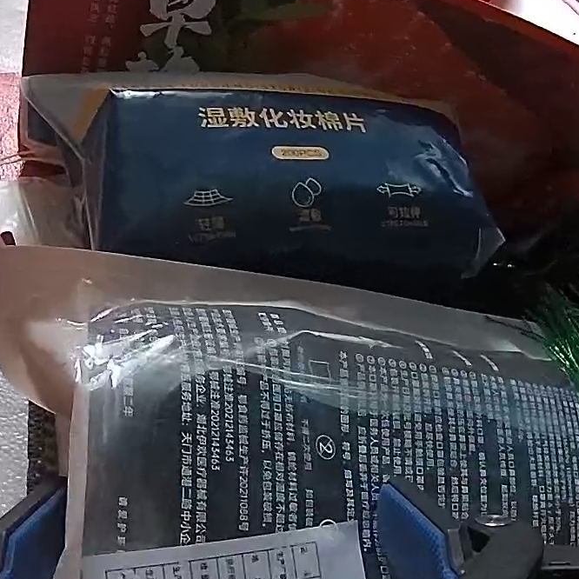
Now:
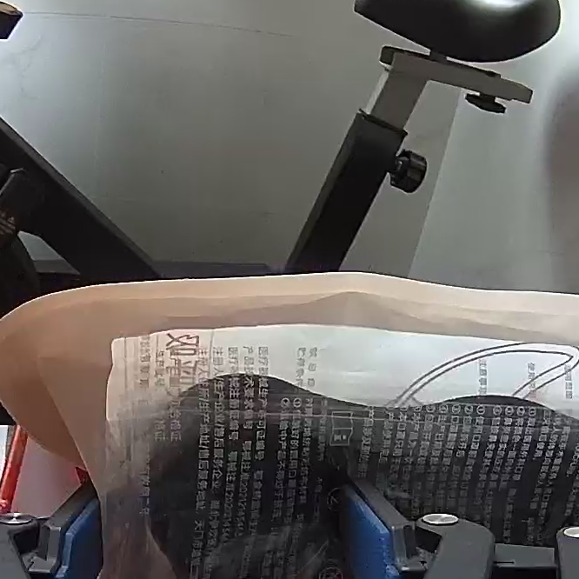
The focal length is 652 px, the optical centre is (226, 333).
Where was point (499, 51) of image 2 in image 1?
out of view
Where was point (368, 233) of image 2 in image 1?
out of view
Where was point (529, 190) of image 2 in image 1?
out of view
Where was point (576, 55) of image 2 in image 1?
out of view
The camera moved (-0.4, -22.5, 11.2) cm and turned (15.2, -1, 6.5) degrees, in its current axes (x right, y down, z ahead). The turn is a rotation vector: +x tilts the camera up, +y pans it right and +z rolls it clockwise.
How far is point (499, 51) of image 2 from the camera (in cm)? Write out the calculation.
Match in image 1: out of view, so can't triangulate
Depth by eye: about 62.4 cm
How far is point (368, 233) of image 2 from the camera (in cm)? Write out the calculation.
Match in image 1: out of view, so can't triangulate
Depth by eye: about 115.7 cm
